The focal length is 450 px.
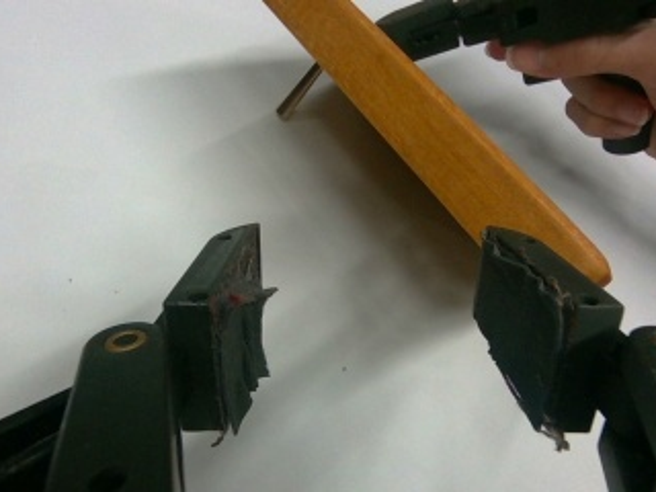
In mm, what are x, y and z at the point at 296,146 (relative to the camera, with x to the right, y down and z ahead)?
(-16, -50, 225)

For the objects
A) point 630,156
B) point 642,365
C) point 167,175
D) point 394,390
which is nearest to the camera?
point 642,365

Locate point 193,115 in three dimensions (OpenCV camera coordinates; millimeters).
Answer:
(-65, -63, 216)

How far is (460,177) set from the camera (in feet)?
0.434

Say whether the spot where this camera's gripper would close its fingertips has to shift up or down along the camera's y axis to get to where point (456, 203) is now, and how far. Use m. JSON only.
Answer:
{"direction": "up", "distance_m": 0.020}

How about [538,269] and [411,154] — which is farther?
[411,154]

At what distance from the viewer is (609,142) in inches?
9.42

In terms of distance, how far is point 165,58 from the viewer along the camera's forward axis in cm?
23.3

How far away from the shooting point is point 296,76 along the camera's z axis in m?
0.254

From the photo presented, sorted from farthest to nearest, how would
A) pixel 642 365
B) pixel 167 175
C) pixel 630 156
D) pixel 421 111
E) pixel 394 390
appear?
1. pixel 630 156
2. pixel 167 175
3. pixel 394 390
4. pixel 421 111
5. pixel 642 365

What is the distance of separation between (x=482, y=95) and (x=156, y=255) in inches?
9.36

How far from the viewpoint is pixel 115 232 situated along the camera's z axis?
17.2cm

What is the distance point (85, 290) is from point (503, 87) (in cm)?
29.0

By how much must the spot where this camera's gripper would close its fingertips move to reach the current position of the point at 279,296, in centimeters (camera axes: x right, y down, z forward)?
(-2.9, 1.2, 6.4)

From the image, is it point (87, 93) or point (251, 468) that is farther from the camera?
point (87, 93)

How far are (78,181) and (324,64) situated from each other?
0.109 m

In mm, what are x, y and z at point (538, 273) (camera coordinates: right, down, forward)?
(39, 5, 81)

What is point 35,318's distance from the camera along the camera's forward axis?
14.8 centimetres

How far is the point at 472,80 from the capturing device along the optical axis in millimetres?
305

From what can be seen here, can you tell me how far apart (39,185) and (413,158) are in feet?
0.473

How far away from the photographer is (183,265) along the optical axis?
0.566 feet

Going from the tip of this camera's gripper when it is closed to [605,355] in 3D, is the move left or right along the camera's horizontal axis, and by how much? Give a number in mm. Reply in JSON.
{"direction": "right", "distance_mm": 36}

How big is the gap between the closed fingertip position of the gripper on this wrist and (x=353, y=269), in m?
0.081

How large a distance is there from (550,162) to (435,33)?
0.392ft

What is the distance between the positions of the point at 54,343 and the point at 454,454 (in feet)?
0.472

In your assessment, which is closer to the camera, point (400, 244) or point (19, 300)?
point (19, 300)

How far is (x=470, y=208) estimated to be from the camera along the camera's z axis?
13.2 centimetres
